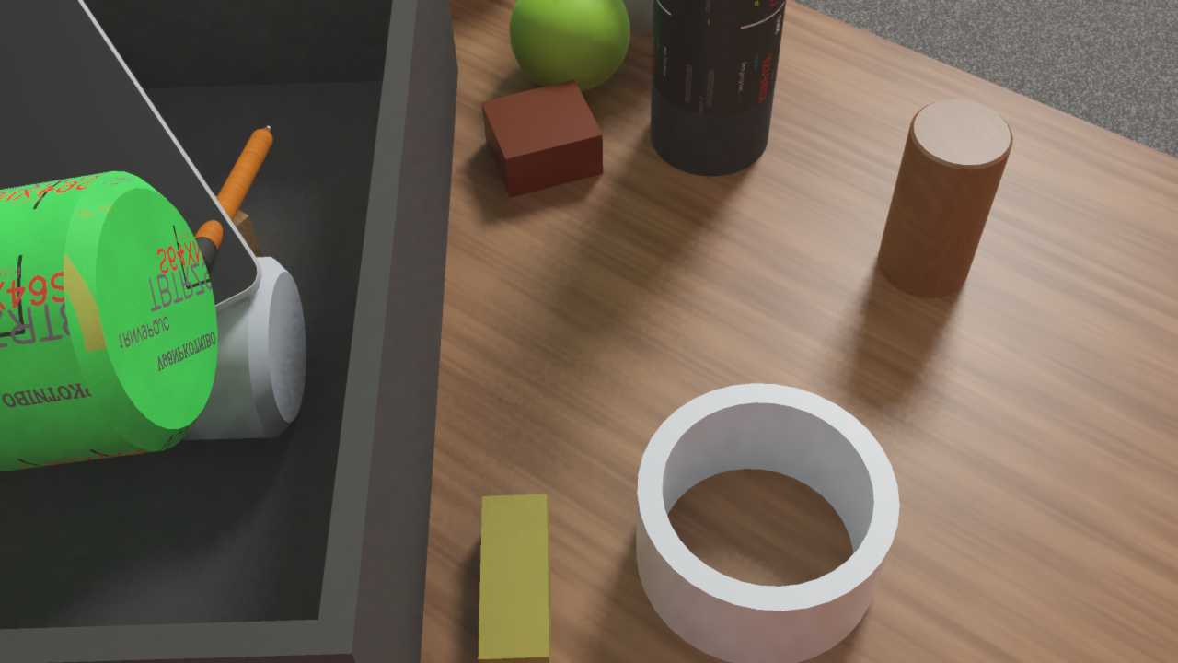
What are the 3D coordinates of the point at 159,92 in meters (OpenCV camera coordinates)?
(-0.227, -0.126, 0.649)

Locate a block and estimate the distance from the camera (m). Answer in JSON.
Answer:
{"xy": [514, 580], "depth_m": 0.450}

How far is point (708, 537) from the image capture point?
485mm

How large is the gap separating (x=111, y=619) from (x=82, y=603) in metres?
0.014

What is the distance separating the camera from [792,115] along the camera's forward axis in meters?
0.632

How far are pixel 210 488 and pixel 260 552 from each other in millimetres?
39

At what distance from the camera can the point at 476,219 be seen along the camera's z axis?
0.592m

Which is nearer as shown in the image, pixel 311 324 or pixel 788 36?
pixel 311 324

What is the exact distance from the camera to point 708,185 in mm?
602

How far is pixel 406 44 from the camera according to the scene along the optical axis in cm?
48.7

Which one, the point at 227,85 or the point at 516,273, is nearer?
the point at 516,273

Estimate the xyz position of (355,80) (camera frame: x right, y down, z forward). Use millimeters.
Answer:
(-124, -133, 650)

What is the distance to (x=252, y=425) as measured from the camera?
0.477 m

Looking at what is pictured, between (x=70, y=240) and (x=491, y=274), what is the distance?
0.249m

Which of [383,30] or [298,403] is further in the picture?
[383,30]

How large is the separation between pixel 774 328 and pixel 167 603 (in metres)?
0.277

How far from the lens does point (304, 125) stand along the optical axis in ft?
2.069

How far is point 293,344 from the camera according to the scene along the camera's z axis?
0.505 metres
